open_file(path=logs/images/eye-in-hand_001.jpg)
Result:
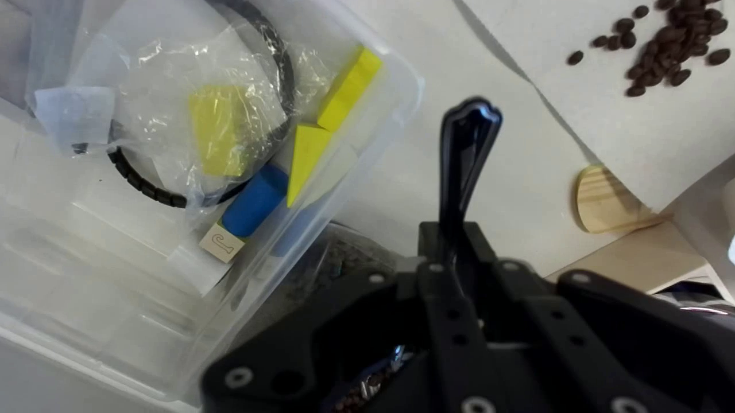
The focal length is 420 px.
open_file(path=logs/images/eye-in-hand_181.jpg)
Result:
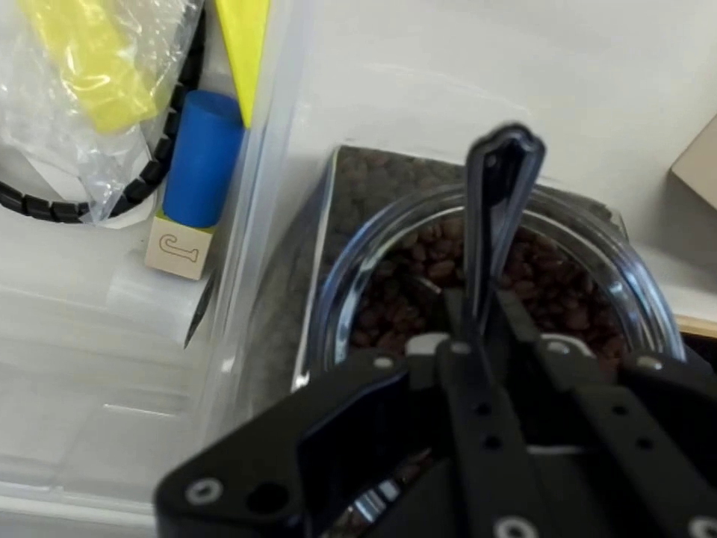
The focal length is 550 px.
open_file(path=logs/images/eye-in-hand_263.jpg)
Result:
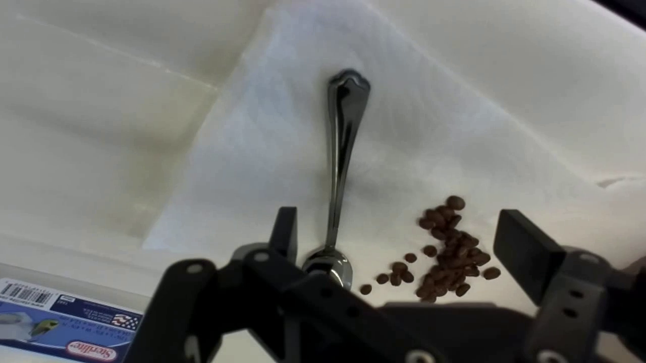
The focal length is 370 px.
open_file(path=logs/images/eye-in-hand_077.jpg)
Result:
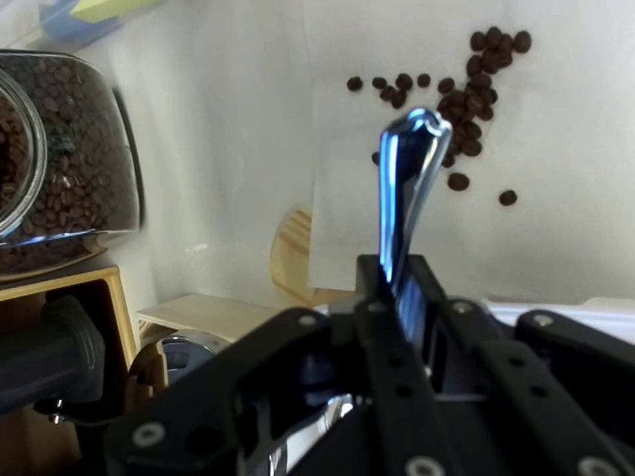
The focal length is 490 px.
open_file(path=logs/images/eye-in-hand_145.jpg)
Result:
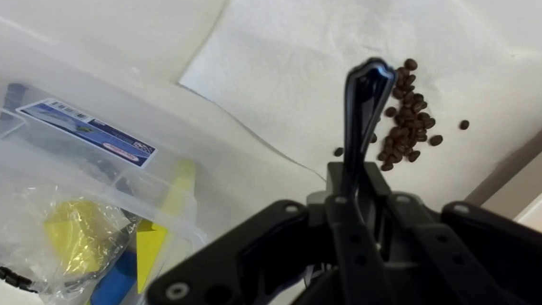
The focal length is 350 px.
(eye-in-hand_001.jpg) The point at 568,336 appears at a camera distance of 0.090m.
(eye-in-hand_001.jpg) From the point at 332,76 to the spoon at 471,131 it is 0.184m.
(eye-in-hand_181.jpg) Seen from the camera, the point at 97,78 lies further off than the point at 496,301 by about 0.080m.
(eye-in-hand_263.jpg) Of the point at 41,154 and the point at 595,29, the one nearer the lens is the point at 595,29.
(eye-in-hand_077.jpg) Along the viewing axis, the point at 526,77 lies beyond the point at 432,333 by 0.116m.
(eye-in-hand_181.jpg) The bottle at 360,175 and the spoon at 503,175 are 0.082m apart.
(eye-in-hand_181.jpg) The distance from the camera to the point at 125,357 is 0.378m.
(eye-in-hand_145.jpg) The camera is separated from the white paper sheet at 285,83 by 0.284m.
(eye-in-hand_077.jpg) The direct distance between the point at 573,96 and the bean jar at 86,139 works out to 0.301m.
